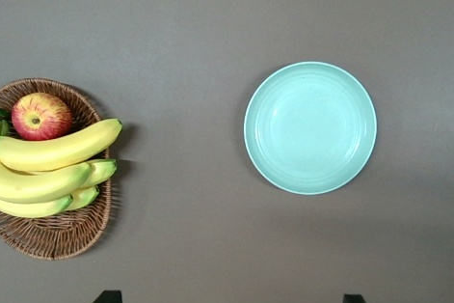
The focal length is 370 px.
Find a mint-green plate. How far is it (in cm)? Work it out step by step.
Position in the image: (309, 116)
Endpoints: (244, 128), (376, 128)
Size in the image = 376 - 244 = 132 px
True size ~ 19.9 cm
Depth = focal length * true size / size in the image = 370 * 19.9 / 132 = 55.8 cm
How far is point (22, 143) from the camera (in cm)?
51.6
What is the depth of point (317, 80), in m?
0.567
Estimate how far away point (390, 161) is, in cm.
59.3
